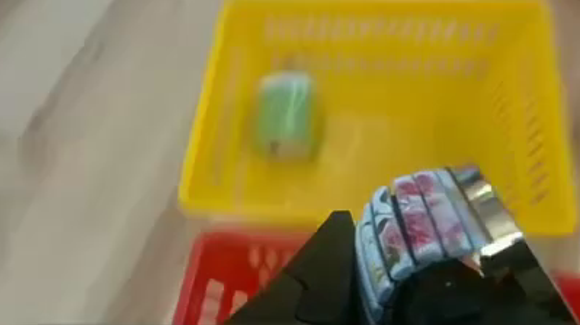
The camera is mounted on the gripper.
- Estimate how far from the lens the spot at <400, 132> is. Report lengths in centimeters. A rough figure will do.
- 25 centimeters
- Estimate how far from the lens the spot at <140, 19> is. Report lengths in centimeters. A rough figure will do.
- 31 centimeters
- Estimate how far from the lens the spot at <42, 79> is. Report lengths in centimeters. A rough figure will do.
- 30 centimeters
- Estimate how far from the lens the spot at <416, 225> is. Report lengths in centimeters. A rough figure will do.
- 8 centimeters
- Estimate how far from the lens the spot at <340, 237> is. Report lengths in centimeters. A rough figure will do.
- 9 centimeters
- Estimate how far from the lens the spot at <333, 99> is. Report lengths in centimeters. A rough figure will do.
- 26 centimeters
